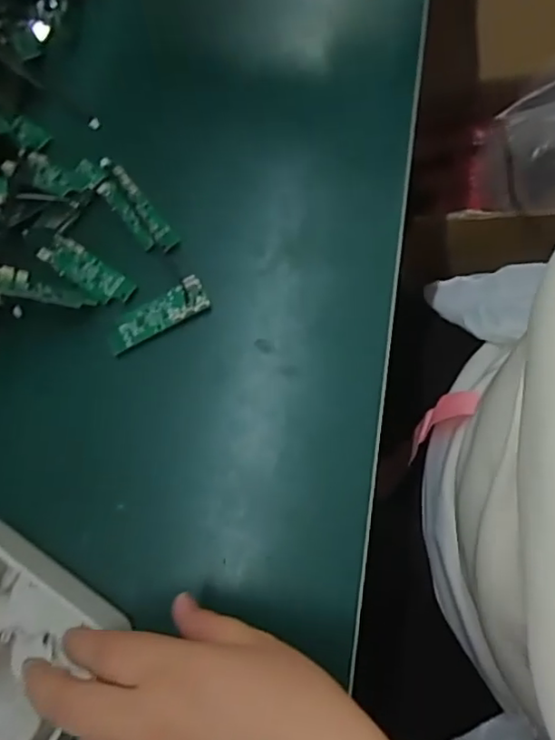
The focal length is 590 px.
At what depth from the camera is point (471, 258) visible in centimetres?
60.1

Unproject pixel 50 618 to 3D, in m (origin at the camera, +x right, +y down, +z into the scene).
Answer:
(-0.132, 0.144, 0.349)

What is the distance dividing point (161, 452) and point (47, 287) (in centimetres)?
13.1

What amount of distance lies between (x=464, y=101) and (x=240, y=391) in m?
0.707

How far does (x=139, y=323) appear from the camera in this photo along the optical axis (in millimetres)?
387

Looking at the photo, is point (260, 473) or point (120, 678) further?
point (260, 473)

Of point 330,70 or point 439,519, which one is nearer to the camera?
point 439,519

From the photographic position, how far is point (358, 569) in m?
0.351

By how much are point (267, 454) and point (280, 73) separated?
371 millimetres

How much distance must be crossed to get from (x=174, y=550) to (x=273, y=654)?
4.32 inches

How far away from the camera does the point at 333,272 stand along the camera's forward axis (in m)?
0.402

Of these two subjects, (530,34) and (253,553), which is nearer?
(253,553)

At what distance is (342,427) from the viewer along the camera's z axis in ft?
1.249

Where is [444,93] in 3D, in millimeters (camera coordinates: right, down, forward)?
(245, -404, 857)

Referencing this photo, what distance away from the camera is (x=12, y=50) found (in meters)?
0.431

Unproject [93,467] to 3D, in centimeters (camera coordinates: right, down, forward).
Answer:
(-11.5, 6.1, 37.2)

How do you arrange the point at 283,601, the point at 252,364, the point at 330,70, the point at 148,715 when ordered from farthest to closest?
1. the point at 330,70
2. the point at 252,364
3. the point at 283,601
4. the point at 148,715

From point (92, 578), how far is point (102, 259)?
20.3cm

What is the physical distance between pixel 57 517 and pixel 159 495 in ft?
0.210

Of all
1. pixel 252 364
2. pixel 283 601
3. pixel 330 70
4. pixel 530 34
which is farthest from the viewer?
pixel 530 34

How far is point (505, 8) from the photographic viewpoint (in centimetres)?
72.8

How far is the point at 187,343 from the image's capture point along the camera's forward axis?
38.8 cm

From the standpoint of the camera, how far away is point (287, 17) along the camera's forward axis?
1.638 feet
